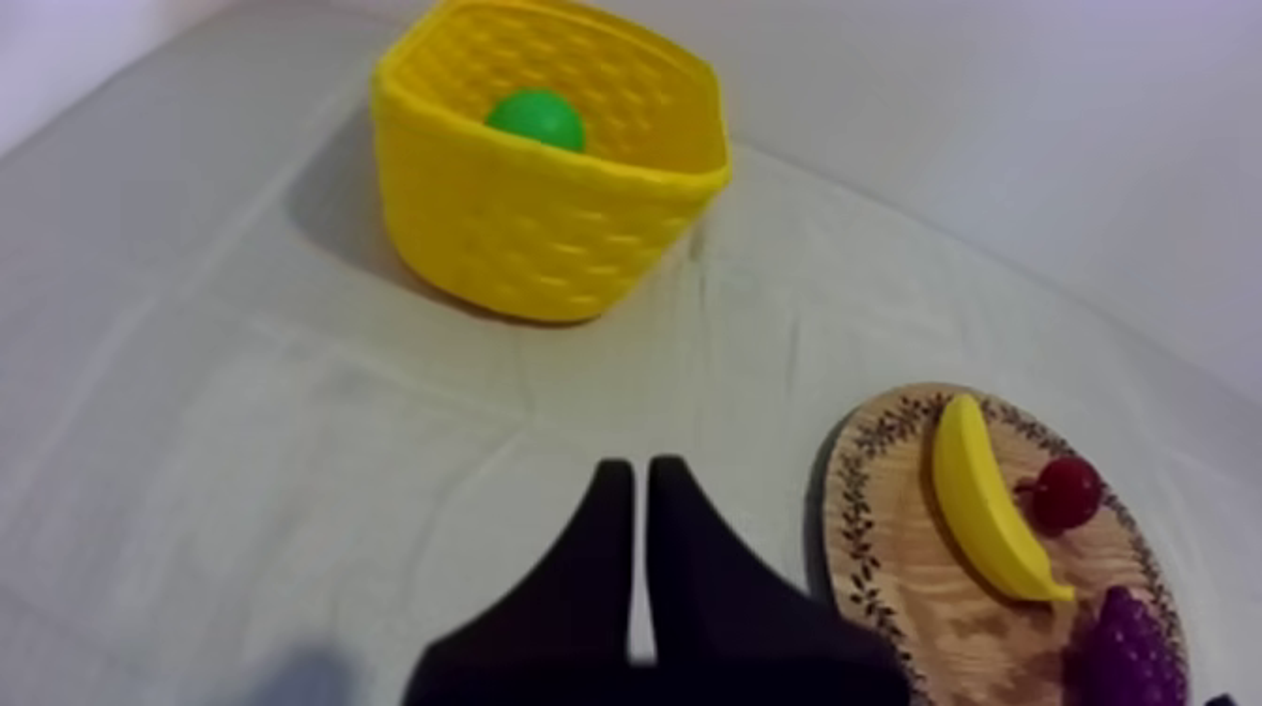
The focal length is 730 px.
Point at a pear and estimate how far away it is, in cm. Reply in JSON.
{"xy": [539, 117], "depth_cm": 45.3}
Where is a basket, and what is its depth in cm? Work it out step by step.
Position in the image: (528, 235)
Opposite edges: (376, 162), (731, 162)
Size in the image = 731 - 376 = 355 px
Physical size ≈ 18.9 cm
Depth = focal length × physical size / size in the image = 730 × 18.9 / 355 = 38.9 cm
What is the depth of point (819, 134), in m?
0.672
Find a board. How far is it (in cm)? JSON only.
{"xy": [891, 551], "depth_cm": 37.8}
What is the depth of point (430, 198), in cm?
35.3
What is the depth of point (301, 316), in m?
0.364
